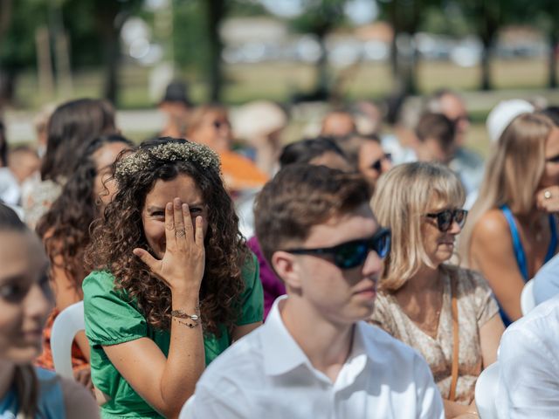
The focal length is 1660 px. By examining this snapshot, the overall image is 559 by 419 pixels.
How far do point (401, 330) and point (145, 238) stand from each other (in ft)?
4.57

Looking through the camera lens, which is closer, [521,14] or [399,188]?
[399,188]

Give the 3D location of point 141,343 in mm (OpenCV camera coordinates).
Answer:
(-460, 446, 5509)

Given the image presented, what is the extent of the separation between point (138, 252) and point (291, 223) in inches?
48.2

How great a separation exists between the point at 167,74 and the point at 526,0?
1507 cm

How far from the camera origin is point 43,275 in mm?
3819

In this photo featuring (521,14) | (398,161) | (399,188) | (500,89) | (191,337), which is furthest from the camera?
(500,89)

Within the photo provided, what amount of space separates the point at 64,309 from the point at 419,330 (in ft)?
5.09

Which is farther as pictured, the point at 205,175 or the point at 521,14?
the point at 521,14

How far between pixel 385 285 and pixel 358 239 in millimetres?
2541

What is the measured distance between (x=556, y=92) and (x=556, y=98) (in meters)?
7.07

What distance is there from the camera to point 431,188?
6.77 m

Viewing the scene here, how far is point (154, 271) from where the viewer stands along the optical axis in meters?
5.44

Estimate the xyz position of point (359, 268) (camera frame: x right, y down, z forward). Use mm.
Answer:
(205, 152, 4260)

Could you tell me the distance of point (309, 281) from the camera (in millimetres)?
4284

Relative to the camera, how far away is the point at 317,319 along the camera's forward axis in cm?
435

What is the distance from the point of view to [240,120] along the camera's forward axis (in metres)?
21.0

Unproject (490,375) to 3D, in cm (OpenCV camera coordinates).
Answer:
(71, 56, 561)

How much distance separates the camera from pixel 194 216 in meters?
5.66

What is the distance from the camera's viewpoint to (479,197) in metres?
9.04

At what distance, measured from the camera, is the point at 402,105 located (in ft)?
71.4

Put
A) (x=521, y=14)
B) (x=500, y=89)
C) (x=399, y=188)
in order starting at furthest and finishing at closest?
(x=500, y=89) > (x=521, y=14) > (x=399, y=188)

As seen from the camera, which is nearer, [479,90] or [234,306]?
[234,306]
